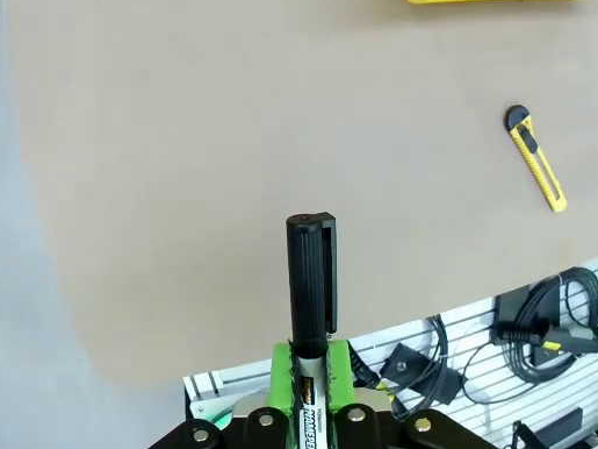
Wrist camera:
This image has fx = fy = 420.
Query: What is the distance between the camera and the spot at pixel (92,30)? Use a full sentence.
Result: The camera is separated from the spot at pixel (92,30) by 37.8 cm.
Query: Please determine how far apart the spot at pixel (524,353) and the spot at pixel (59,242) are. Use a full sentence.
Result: In the real scene, the spot at pixel (524,353) and the spot at pixel (59,242) are separated by 73.5 cm, point to point.
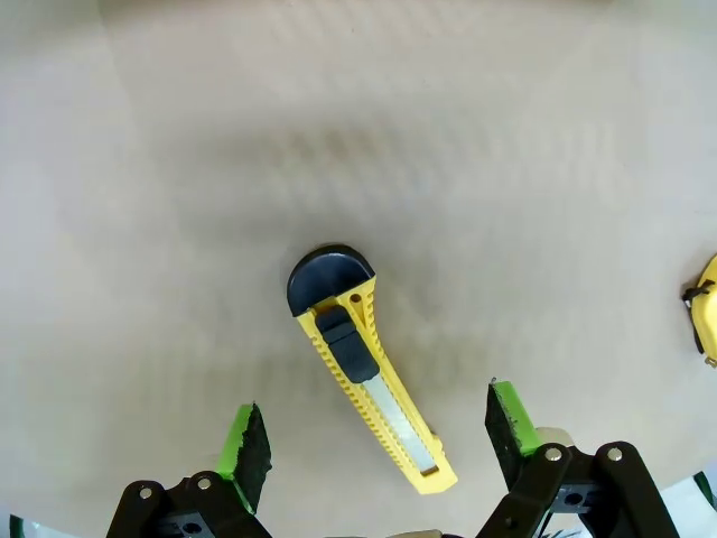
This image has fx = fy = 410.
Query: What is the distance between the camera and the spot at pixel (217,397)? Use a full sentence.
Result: The camera is separated from the spot at pixel (217,397) by 18.0 cm.
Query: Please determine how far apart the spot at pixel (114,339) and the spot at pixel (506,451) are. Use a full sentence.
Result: In the real scene, the spot at pixel (114,339) and the spot at pixel (506,451) are separated by 17.4 cm, point to point.
